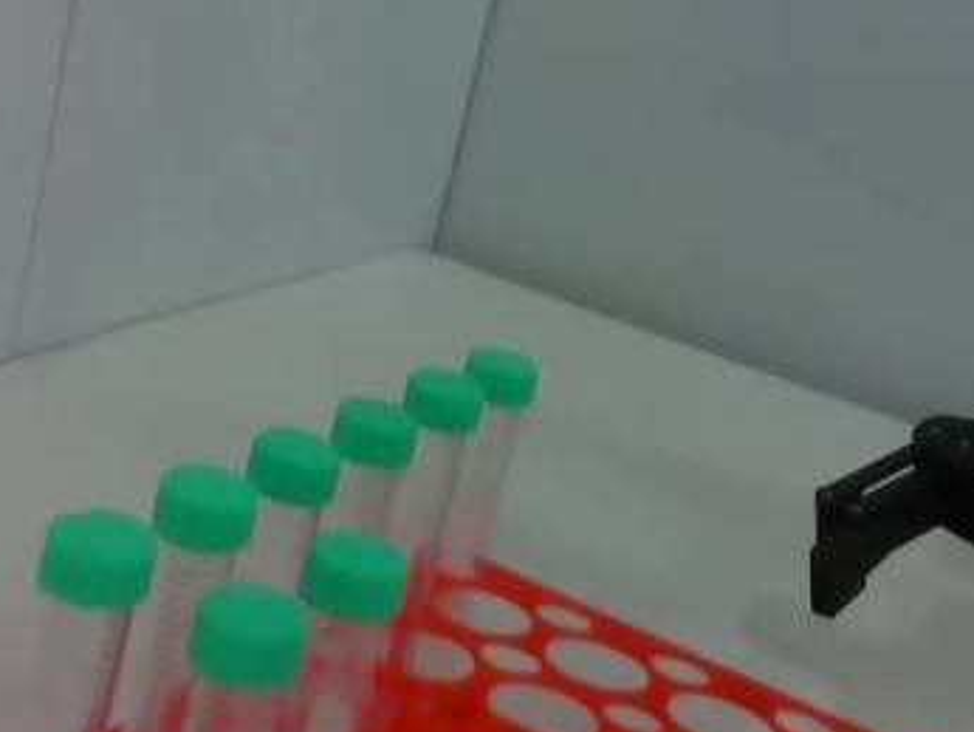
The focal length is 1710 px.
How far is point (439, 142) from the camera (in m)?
0.988
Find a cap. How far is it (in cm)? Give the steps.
Pixel: (247, 642)
Edge pixels: (196, 629), (303, 642)
Size in pixels = √((303 − 196)² + (642 − 629)²) = 108 px
Actual size ≈ 1.9 cm
Depth = focal length × actual size ÷ size in pixels = 1710 × 1.9 ÷ 108 = 30.1 cm
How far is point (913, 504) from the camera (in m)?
0.528
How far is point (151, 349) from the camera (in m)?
0.755
